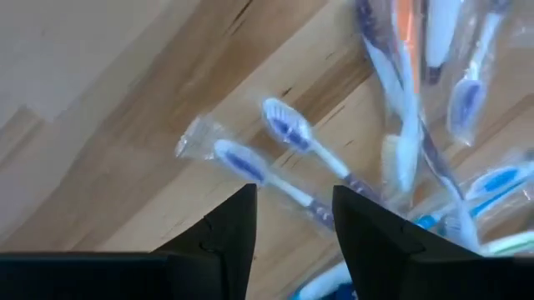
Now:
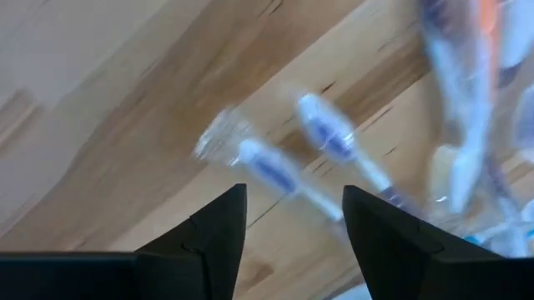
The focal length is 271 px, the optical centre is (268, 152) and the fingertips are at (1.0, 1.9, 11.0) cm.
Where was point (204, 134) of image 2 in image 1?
[184, 136]
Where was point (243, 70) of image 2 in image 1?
[214, 80]
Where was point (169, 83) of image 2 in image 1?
[151, 95]
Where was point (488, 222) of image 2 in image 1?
[439, 202]
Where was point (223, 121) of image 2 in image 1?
[199, 124]
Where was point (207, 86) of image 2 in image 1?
[184, 96]
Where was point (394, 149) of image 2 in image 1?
[350, 142]
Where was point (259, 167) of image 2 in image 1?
[233, 162]
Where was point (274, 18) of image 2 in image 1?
[238, 36]
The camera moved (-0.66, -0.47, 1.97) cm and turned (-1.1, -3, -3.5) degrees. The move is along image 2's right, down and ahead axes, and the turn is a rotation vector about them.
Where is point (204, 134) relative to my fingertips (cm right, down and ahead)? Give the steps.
Match in image 1: (184, 136)
Lens distortion: small
Corrected for the turn = (184, 136) rotated by (1.1, 3, 3.5) degrees = (200, 126)
Parallax in y = 126 - 134 = -8 px, too small to triangulate
Depth ≈ 10.7 cm
Right of the camera = (x - centre x) · depth / focal length = (204 - 268) · 10.7 / 271 = -2.5 cm
Down from the camera = (y - centre y) · depth / focal length = (134 - 152) · 10.7 / 271 = -0.7 cm
Offset = (right, down, depth) - fingertips = (-2.5, -0.7, 10.7) - (1.0, 1.9, 11.0) = (-3.5, -2.6, -0.3) cm
If I closed now, would that point be between the fingertips? no
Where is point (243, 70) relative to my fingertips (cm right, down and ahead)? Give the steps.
Match in image 1: (214, 80)
Lens distortion: small
Corrected for the turn = (214, 80) rotated by (1.1, 3, 3.5) degrees = (233, 72)
Parallax in x = 233 - 243 = -10 px
Pixels from centre = 233 - 268 = -35 px
Depth = (focal length · move right - pixels from centre · move ahead) / parallax = (271 · (-0.66) - (-35) · 1.97) / (-10) = (-178.86 - (-68.95)) / (-10) = -109.91 / (-10) = 11.0 cm
Right of the camera = (x - centre x) · depth / focal length = (243 - 268) · 11.0 / 271 = -1.0 cm
Down from the camera = (y - centre y) · depth / focal length = (70 - 152) · 11.0 / 271 = -3.3 cm
Offset = (right, down, depth) - fingertips = (-1.0, -3.3, 11.0) - (1.0, 1.9, 11.0) = (-2.0, -5.2, 0.0) cm
If I closed now, would that point be between the fingertips? no
